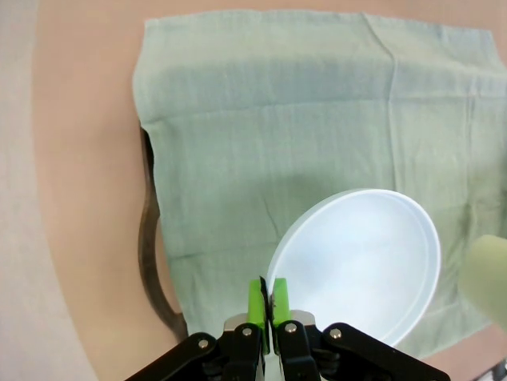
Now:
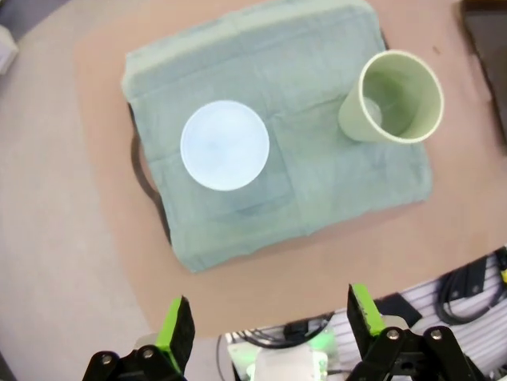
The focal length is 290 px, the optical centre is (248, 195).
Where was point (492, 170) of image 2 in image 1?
out of view
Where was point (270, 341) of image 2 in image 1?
out of view
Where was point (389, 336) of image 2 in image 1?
on the gripper
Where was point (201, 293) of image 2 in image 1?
out of view
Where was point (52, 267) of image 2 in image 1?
out of view
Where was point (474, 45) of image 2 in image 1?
out of view
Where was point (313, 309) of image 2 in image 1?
out of view
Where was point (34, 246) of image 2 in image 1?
out of view
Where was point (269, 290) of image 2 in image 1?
out of view
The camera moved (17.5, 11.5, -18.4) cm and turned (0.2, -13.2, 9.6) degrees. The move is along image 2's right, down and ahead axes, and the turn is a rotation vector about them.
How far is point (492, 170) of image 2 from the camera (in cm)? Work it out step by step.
Match in image 1: out of view, so can't triangulate
Depth ≈ 41.1 cm
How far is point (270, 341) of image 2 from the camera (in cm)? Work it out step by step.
Match in image 1: out of view, so can't triangulate
Depth ≈ 55.8 cm
